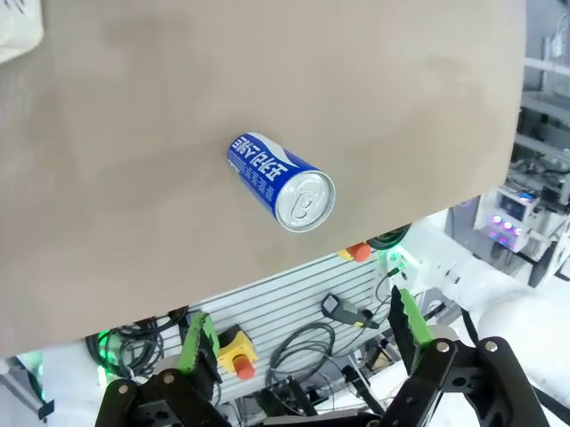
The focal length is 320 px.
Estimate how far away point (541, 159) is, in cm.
178.8
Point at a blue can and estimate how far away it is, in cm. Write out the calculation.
Pixel: (297, 193)
Endpoints: (260, 200), (300, 159)
Span in pixels = √((300 − 260)² + (200 − 159)²) = 57 px
Physical span ≈ 4.5 cm
Distance from the camera = focal length × physical span / span in pixels = 320 × 4.5 / 57 = 25.3 cm
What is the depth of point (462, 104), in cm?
46.1
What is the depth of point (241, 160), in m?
0.29
